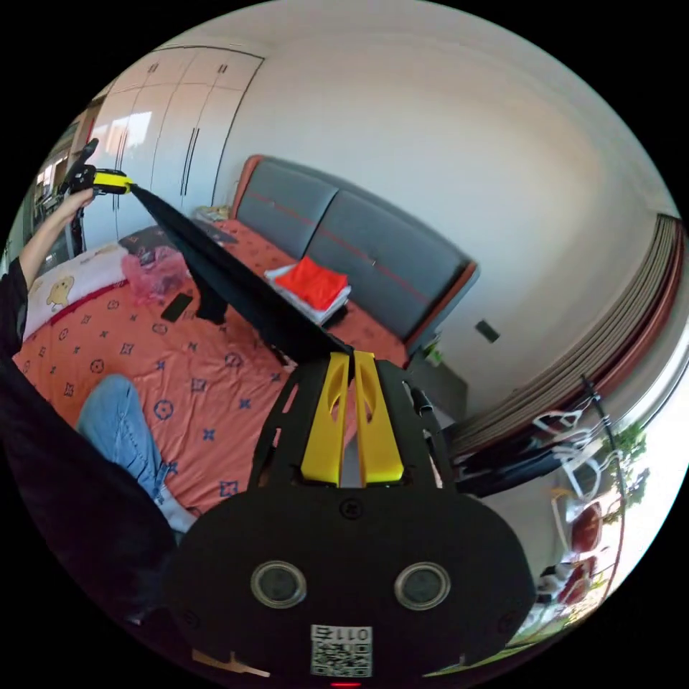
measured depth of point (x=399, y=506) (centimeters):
4
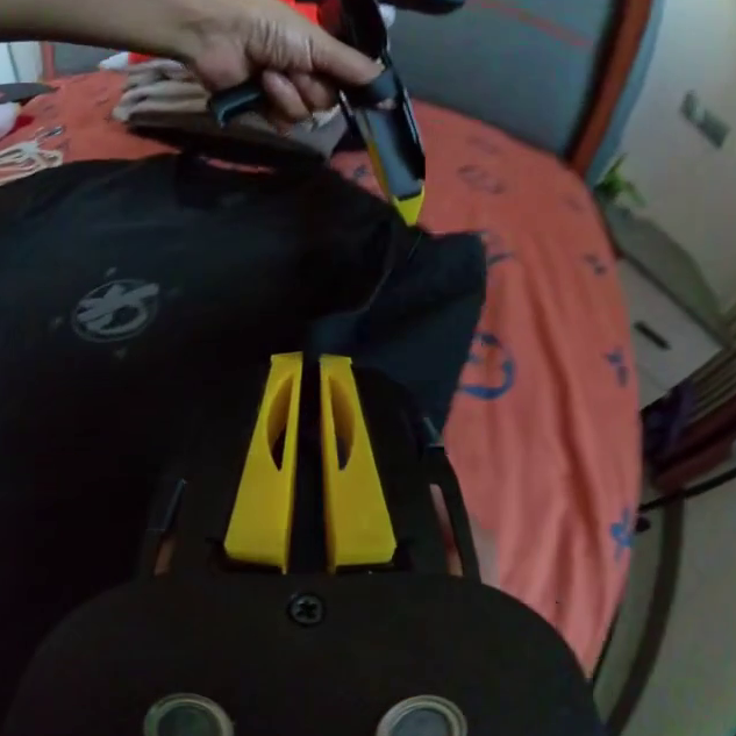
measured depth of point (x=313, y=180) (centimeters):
37
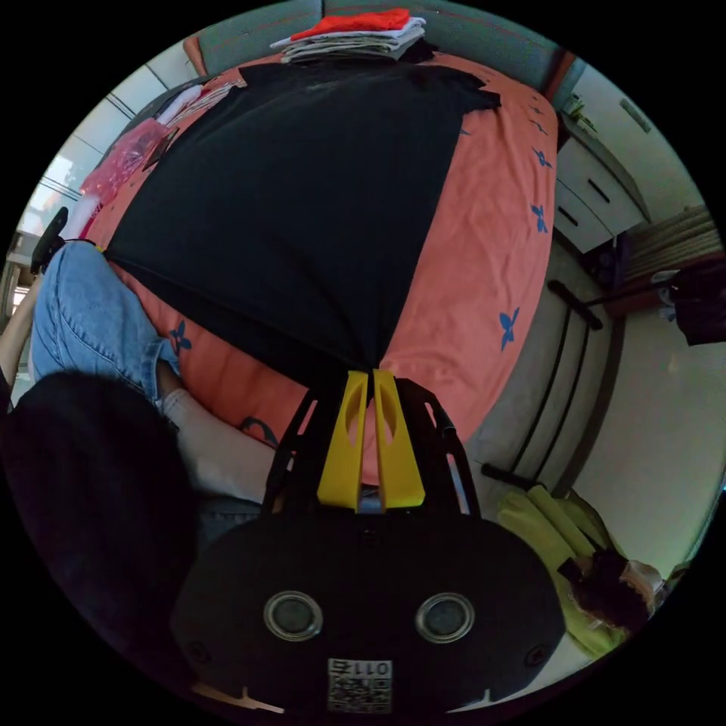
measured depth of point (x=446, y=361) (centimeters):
24
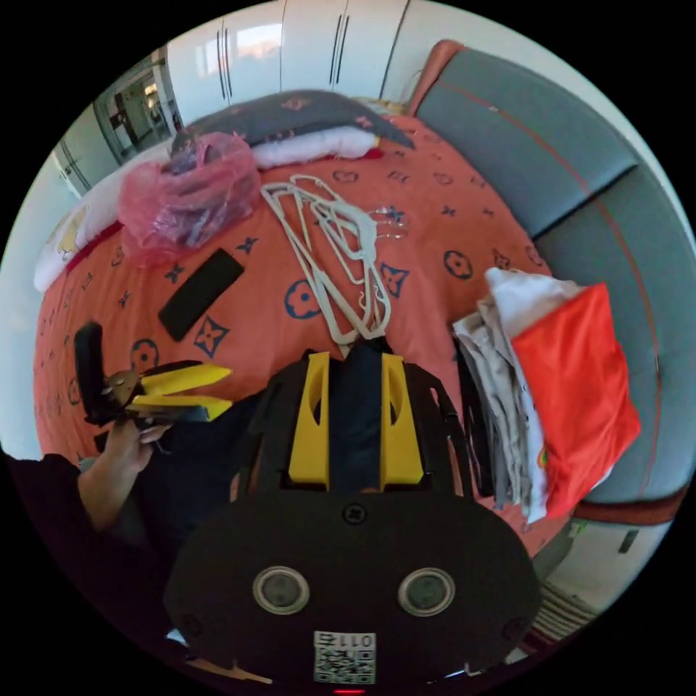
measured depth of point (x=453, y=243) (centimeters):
45
